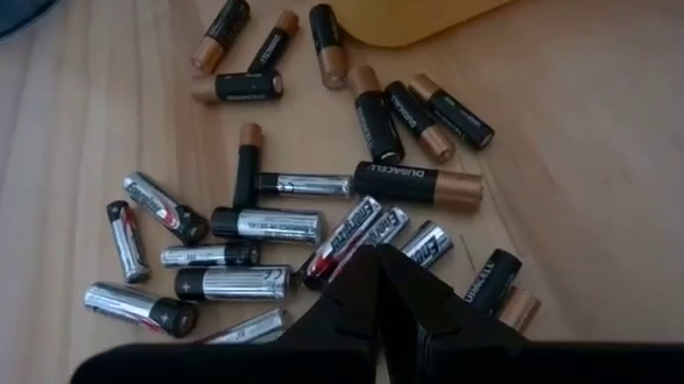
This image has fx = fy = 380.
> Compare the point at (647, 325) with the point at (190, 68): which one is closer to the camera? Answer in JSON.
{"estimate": "point at (647, 325)"}
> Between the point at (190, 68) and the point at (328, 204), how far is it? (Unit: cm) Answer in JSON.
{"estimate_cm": 13.0}
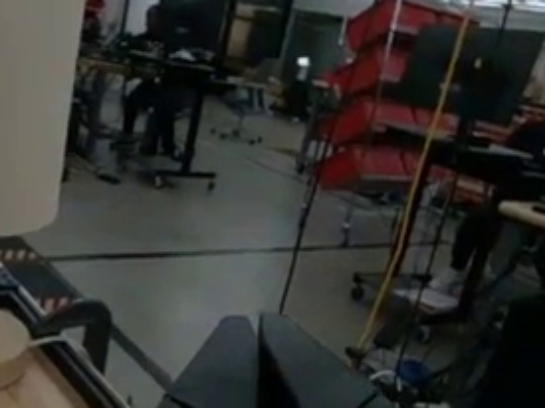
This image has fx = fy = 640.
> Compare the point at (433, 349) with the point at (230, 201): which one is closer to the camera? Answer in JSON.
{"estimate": "point at (433, 349)"}
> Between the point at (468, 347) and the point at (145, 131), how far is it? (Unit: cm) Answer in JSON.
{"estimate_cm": 309.7}
